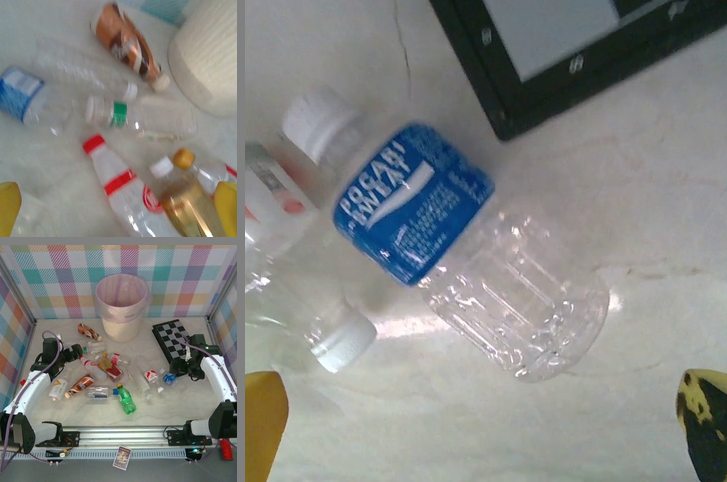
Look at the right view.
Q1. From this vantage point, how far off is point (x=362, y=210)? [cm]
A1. About 15.7 centimeters from the camera.

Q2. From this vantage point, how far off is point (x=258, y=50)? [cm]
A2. Around 20.0 centimeters.

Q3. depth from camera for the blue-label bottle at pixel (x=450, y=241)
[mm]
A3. 160 millimeters or so.

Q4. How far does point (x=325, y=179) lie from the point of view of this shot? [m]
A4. It's roughly 0.217 meters from the lens.

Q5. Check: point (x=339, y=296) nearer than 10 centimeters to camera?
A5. nope

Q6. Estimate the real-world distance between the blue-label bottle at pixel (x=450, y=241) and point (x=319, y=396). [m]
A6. Looks like 0.172 meters.

